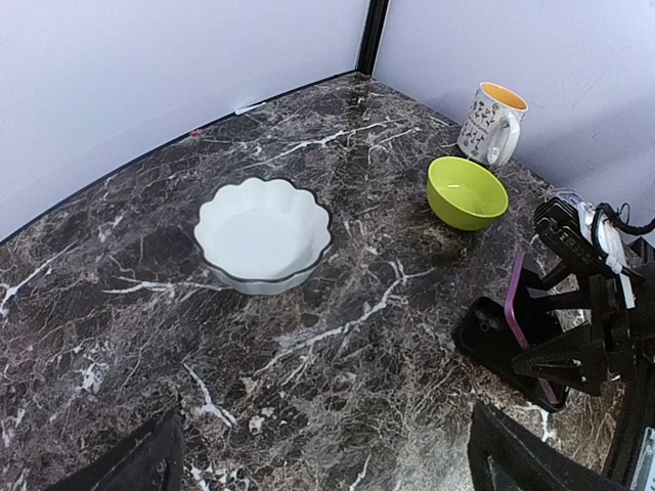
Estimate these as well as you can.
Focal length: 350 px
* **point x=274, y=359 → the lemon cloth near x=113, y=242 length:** can't see any lemon cloth
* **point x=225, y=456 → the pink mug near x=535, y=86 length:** can't see any pink mug
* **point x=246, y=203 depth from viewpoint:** 38.9 cm
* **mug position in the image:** x=490, y=125
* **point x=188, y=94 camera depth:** 48.3 cm
